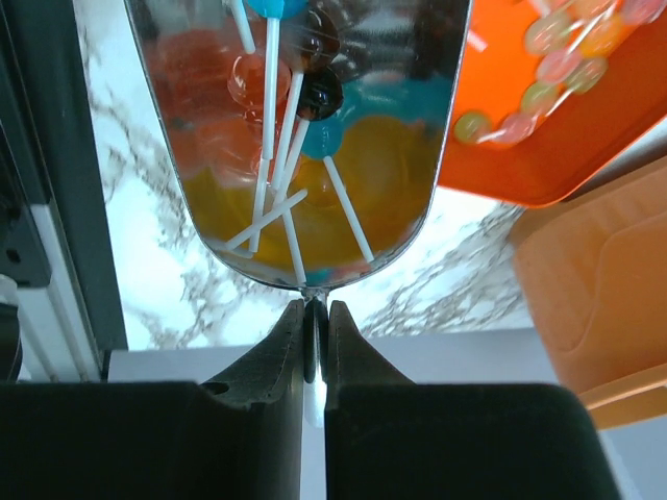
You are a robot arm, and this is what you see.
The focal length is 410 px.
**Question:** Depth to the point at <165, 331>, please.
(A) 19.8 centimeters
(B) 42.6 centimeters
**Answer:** B

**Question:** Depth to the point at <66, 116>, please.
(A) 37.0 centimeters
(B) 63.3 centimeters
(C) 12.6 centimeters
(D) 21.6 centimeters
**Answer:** D

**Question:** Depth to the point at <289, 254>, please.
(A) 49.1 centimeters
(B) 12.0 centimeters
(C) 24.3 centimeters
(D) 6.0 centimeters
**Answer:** B

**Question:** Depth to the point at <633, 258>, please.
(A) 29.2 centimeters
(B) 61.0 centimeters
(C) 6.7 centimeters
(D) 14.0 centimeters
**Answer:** A

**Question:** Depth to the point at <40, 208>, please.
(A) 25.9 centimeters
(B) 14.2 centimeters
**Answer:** A

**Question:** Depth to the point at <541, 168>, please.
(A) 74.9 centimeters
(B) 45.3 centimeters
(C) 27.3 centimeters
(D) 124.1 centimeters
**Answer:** C

